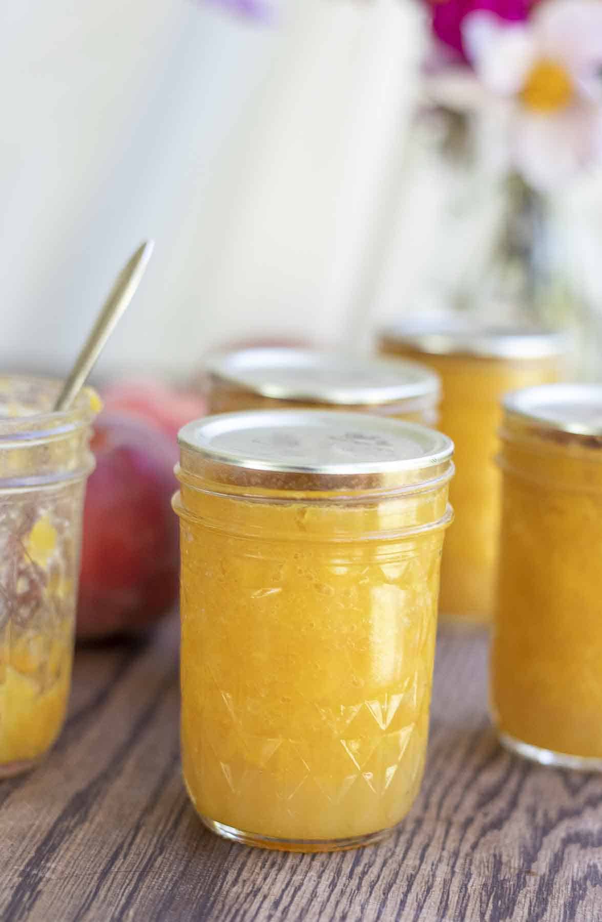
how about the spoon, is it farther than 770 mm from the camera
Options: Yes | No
No
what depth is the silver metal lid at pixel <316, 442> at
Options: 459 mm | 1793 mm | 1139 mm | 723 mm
459 mm
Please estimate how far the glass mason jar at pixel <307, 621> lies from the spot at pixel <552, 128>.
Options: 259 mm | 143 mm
259 mm
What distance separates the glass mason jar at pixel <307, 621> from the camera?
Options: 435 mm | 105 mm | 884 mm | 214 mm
435 mm
